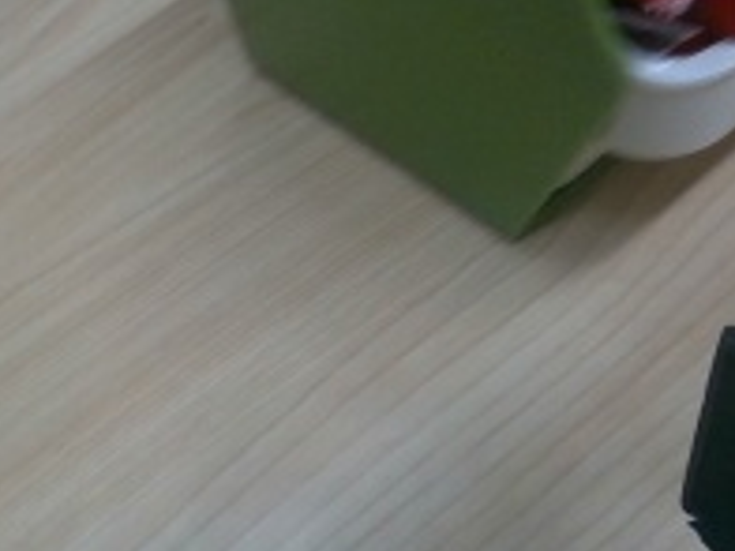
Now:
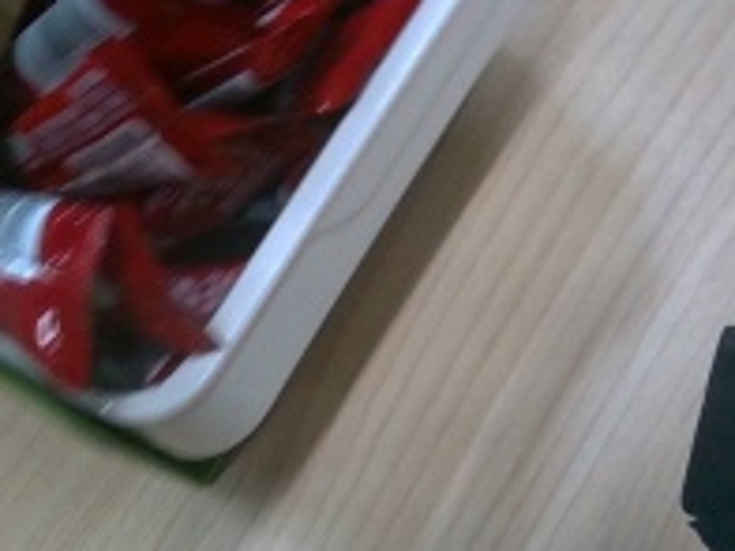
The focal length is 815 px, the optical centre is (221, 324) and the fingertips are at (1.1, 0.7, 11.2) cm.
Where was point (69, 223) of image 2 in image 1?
out of view
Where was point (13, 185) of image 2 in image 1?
out of view
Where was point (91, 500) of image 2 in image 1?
[380, 226]
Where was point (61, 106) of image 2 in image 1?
out of view
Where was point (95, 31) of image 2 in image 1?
out of view
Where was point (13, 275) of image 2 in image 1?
out of view
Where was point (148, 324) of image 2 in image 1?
out of view
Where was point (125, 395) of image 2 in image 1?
[643, 54]
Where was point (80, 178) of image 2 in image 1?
out of view
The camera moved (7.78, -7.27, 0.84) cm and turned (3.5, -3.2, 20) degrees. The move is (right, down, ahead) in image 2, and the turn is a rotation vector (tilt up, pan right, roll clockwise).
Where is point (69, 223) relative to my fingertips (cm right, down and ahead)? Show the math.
Match in image 1: out of view, so can't triangulate
Estimated depth ≈ 11.8 cm
Right of the camera = (x - centre x) · depth / focal length = (69 - 221) · 11.8 / 815 = -2.2 cm
Down from the camera = (y - centre y) · depth / focal length = (223 - 324) · 11.8 / 815 = -1.5 cm
From the fingertips = (right, down, depth) - fingertips = (-2.2, -1.5, 11.8) - (1.1, 0.7, 11.2) = (-3.3, -2.2, 0.6) cm
If I closed now, would that point be between the fingertips? no
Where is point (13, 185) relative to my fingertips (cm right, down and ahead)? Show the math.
Match in image 1: out of view, so can't triangulate
Estimated depth ≈ 14.5 cm
Right of the camera = (x - centre x) · depth / focal length = (13 - 221) · 14.5 / 815 = -3.7 cm
Down from the camera = (y - centre y) · depth / focal length = (185 - 324) · 14.5 / 815 = -2.5 cm
From the fingertips = (right, down, depth) - fingertips = (-3.7, -2.5, 14.5) - (1.1, 0.7, 11.2) = (-4.8, -3.2, 3.3) cm
If I closed now, would that point be between the fingertips? no
